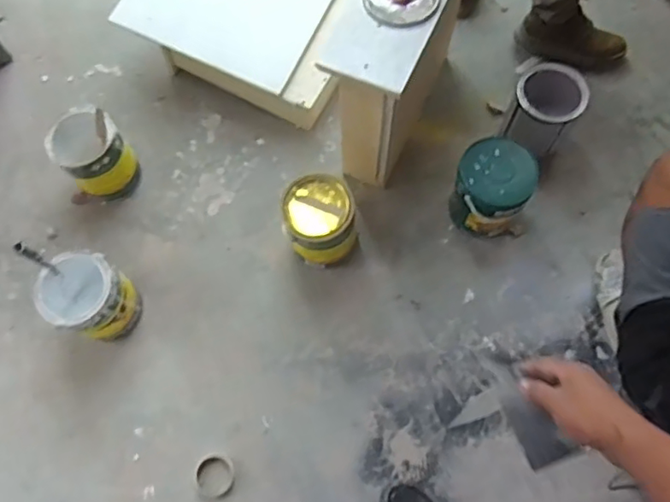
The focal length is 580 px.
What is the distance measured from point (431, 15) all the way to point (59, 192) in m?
1.079

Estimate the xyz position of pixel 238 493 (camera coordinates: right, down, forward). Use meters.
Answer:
(-0.210, 0.529, 1.295)

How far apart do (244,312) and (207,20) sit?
783 millimetres

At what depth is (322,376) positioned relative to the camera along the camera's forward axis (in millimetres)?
1367

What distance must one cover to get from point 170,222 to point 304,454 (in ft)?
2.217

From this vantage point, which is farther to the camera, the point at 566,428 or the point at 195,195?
the point at 195,195

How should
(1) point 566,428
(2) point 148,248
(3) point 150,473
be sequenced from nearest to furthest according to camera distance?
(1) point 566,428 → (3) point 150,473 → (2) point 148,248

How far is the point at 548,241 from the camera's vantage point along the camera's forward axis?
1468 mm

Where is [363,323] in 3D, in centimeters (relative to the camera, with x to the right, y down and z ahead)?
(6.8, 17.1, 140.3)

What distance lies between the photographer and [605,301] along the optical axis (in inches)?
54.89

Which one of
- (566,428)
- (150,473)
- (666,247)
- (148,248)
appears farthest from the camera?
(148,248)

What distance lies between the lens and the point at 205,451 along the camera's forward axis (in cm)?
132.2

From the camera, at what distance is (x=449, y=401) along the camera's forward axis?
1351mm

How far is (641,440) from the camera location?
51.3 centimetres

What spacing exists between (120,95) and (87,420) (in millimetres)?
893

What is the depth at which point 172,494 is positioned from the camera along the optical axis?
1302 mm

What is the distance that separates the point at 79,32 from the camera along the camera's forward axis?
68.25 inches

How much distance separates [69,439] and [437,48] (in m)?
1.374

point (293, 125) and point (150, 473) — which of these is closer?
point (150, 473)

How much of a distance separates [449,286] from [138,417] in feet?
2.653

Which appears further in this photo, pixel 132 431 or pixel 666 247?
pixel 132 431

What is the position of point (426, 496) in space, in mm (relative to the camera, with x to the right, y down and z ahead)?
(194, 523, 1279)

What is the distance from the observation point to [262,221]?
4.969 feet
